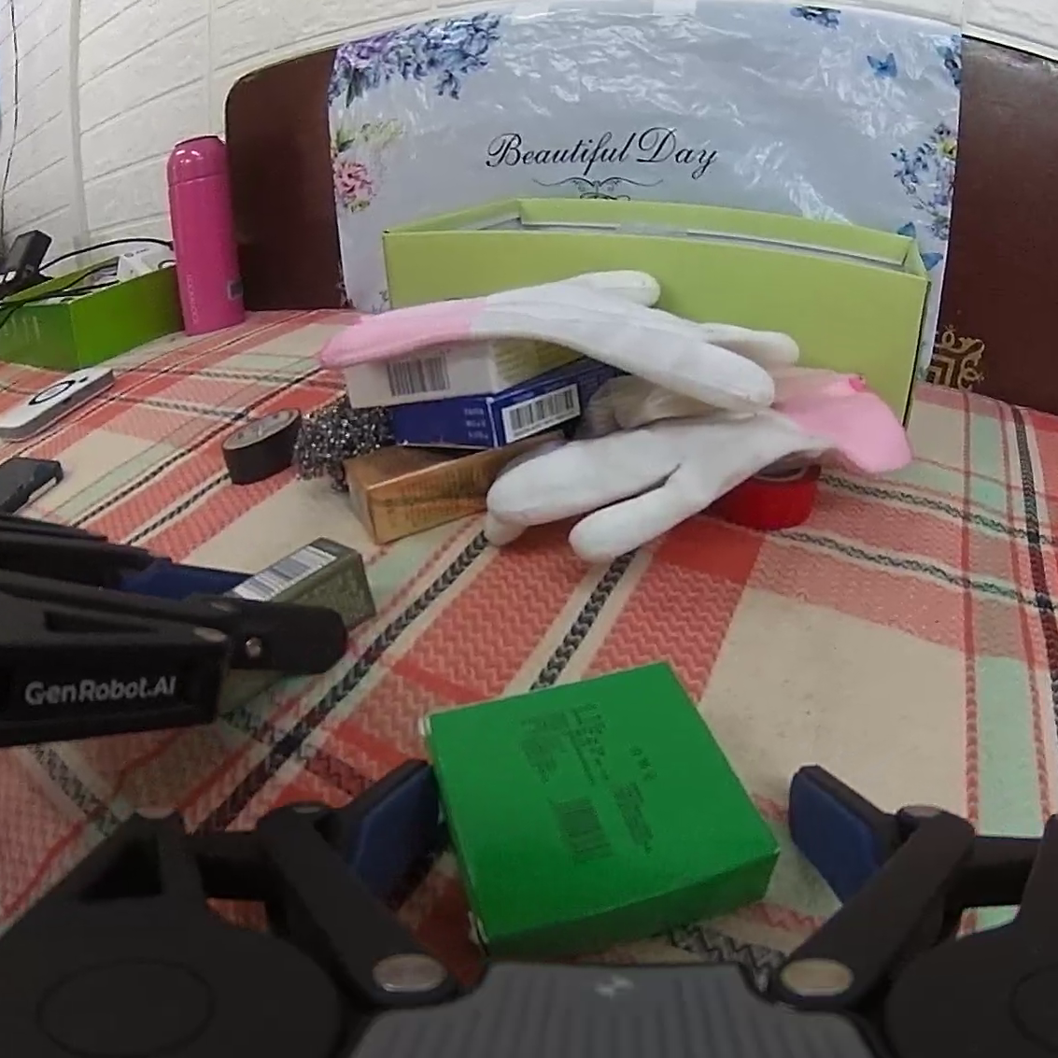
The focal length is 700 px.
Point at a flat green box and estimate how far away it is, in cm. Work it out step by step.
Pixel: (600, 802)
Edges: (453, 848), (736, 773)
Span in the image = sqrt((736 - 453)^2 + (848 - 773)^2) = 293 px
Actual span ≈ 5.4 cm
Depth = focal length * actual span / span in the image = 700 * 5.4 / 293 = 12.9 cm
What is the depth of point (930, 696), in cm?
18.8
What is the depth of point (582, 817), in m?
0.12
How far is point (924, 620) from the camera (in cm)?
21.6
